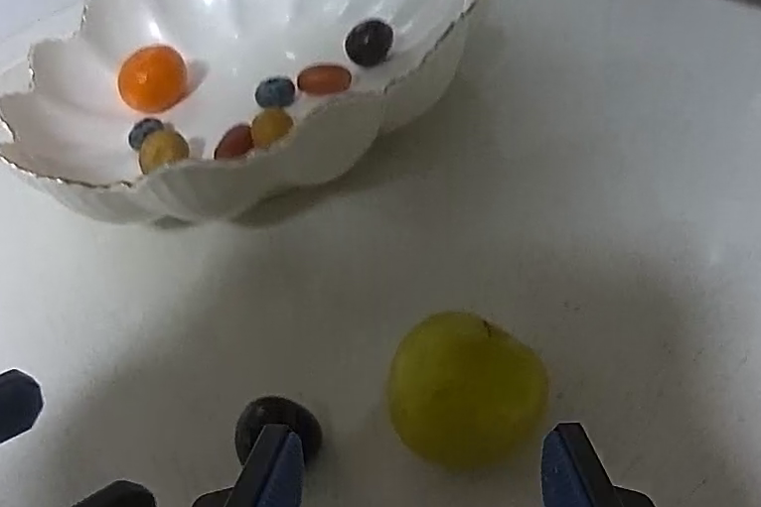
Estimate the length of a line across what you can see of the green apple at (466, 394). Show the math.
Actual size ≈ 4.6 cm
Edges: (429, 462), (503, 328)
Size in pixels = √((503 − 429)² + (462 − 328)²) = 153 px
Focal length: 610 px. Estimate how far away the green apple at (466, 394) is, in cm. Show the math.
Depth = focal length × actual size / size in pixels = 610 × 4.6 / 153 = 18.3 cm
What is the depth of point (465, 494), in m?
0.19
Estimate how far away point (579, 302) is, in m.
0.23
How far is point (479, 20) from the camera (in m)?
0.38
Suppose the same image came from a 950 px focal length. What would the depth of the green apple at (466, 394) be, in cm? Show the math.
Depth = focal length × actual size / size in pixels = 950 × 4.6 / 153 = 28.6 cm
